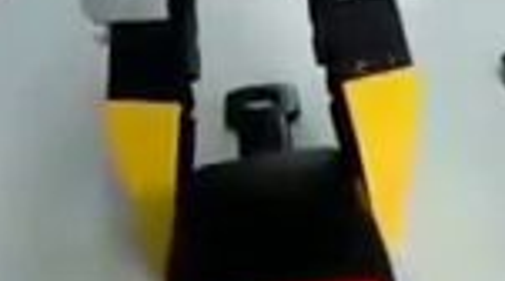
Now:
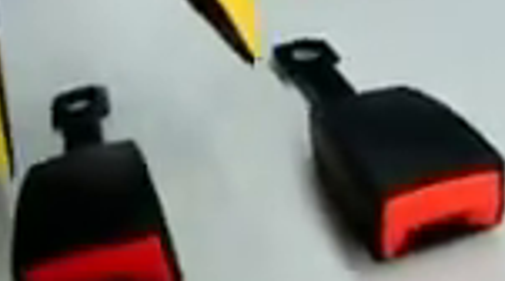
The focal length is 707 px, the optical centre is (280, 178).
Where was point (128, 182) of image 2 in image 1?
[329, 198]
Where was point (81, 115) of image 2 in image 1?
[262, 116]
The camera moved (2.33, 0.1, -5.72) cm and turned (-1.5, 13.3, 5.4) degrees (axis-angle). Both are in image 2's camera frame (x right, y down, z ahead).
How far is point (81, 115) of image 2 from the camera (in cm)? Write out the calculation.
In image 1: (262, 116)
Lens distortion: too large to triangulate
Estimated depth ≈ 30.8 cm
